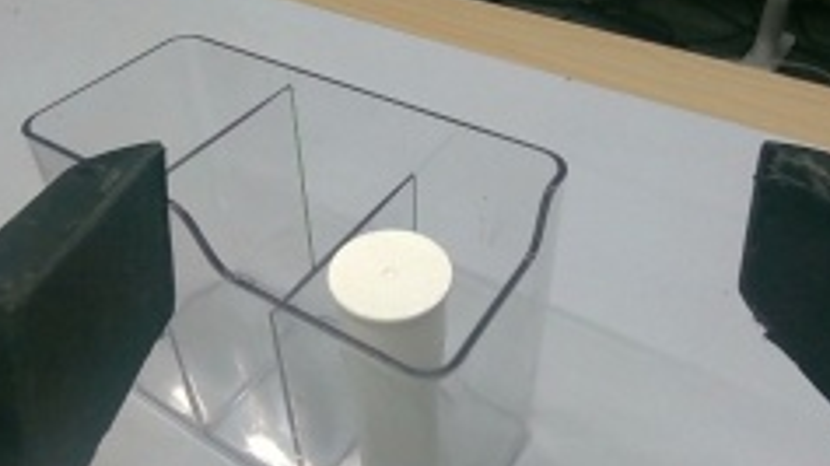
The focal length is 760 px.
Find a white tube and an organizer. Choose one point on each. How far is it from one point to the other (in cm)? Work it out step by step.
White tube: pixel (390, 271), depth: about 17.9 cm
Organizer: pixel (309, 162), depth: about 22.5 cm
Difference across the image: about 3.4 cm
Depth difference = 22.5 - 17.9 = 4.6 cm
Total distance = sqrt(difference across the image^2 + depth difference^2) = sqrt(3.4^2 + 4.6^2) = 5.7 cm
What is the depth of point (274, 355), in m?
0.171
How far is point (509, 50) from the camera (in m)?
0.459
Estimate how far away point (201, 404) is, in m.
0.215
